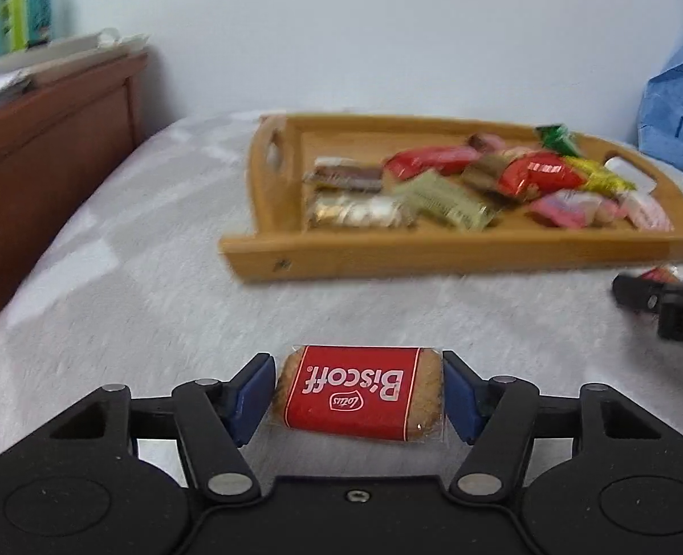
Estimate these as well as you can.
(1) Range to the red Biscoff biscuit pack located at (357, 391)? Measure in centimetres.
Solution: 13.7 cm.
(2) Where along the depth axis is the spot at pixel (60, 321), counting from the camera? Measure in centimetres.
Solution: 21.0 cm from the camera.
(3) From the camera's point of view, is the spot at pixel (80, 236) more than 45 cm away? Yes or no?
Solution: no
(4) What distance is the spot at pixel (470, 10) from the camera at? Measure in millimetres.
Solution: The spot at pixel (470, 10) sits about 557 mm away.
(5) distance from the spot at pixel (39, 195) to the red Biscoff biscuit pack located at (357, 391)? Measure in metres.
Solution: Looks like 0.350 m.
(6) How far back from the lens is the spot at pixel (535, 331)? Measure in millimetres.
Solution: Depth: 201 mm.
